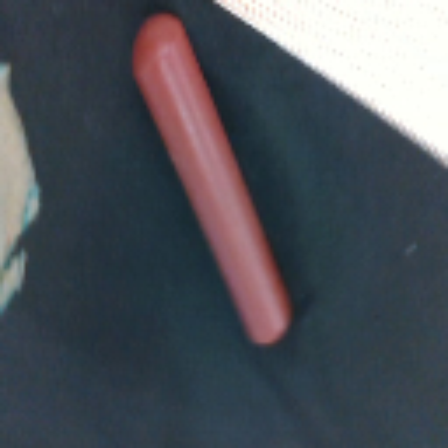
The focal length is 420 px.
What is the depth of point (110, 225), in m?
0.163
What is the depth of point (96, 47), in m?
0.141
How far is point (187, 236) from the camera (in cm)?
16.4
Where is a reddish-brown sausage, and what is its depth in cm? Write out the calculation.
Position in the image: (211, 176)
Endpoints: (187, 189), (239, 169)
Apparent size = √((239 - 187)² + (189 - 169)²) = 56 px
True size ≈ 1.9 cm
Depth = focal length · true size / apparent size = 420 · 1.9 / 56 = 14.2 cm
